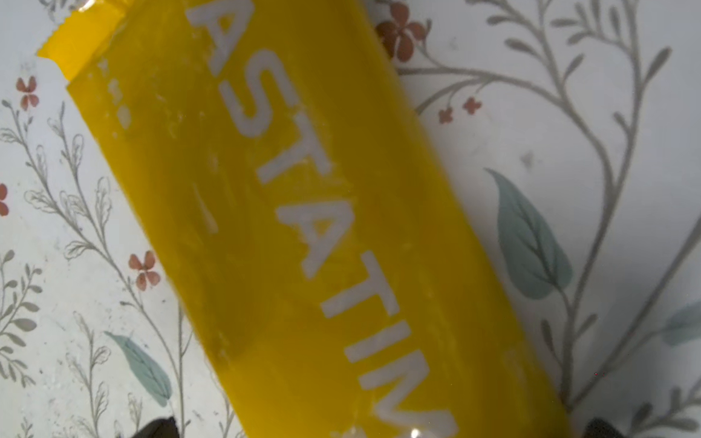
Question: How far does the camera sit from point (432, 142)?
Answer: 4.0 inches

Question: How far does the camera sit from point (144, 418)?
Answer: 6.4 inches

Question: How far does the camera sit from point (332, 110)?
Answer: 3.3 inches

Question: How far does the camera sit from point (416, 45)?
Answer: 3.9 inches

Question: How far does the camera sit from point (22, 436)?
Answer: 7.7 inches

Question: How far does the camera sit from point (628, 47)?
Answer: 3.2 inches

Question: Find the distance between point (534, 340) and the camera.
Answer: 4.0 inches

